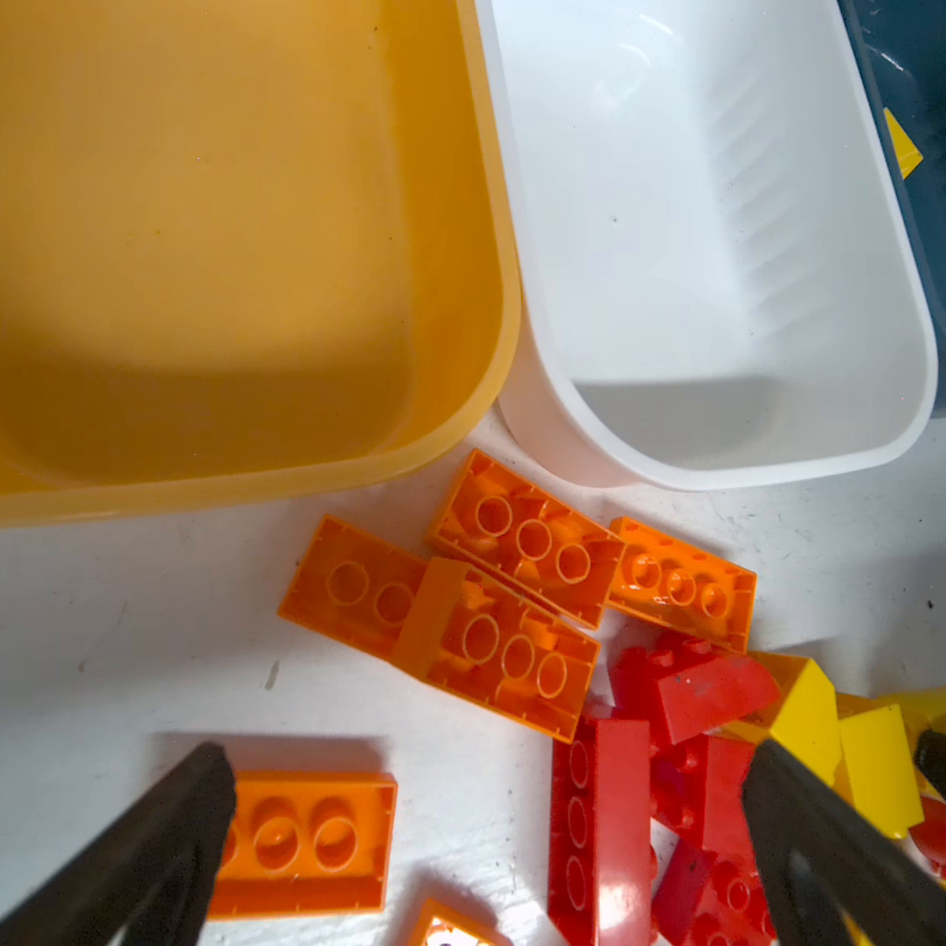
Q: Put a dot at the midpoint of the plastic orange brick seen at (506, 527) and the red block seen at (685, 684): is the plastic orange brick seen at (506, 527) to the dot's left or right?
A: left
Q: Pushing the yellow tub seen at (122, 244) rightward: does that bring it nearer the image centre?
A: yes
Q: If fog creeps into the image from the top edge, which of the red block seen at (685, 684) or the plastic orange brick seen at (506, 527) is swallowed first?
A: the plastic orange brick
Q: Assuming x increases rightward, does the adjoining white tub seen at (727, 356) have a larger x-coordinate than the image's centre pixel?
A: yes
Q: A curtain is lowered over the photo from its top edge. Which of the plastic orange brick seen at (506, 527) or the red block seen at (685, 684) gets covered first?
A: the plastic orange brick
